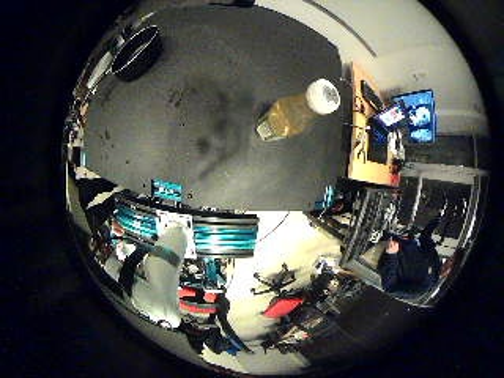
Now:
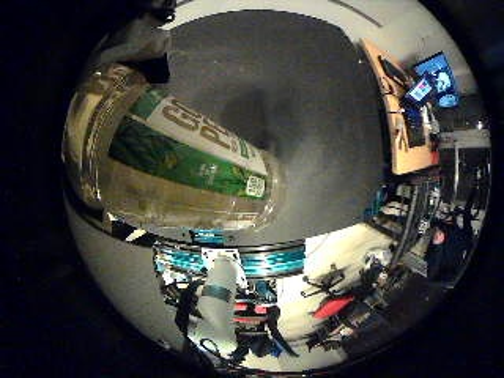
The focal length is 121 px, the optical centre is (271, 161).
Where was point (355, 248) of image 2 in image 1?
[306, 252]
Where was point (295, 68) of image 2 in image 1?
[283, 68]
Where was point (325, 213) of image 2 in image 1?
[279, 190]
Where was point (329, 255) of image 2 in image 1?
[281, 255]
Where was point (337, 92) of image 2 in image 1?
hidden
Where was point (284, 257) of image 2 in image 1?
[235, 235]
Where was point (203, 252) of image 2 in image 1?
[158, 215]
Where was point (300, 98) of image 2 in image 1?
[278, 91]
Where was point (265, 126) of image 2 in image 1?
[244, 104]
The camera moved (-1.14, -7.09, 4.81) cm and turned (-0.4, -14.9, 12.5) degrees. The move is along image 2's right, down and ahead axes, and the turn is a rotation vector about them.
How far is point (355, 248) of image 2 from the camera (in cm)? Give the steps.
In image 1: (306, 252)
Lens distortion: too large to triangulate
Estimated depth ≈ 125.0 cm
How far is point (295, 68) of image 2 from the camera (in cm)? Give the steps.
In image 1: (283, 68)
Lens distortion: too large to triangulate
Estimated depth ≈ 30.8 cm
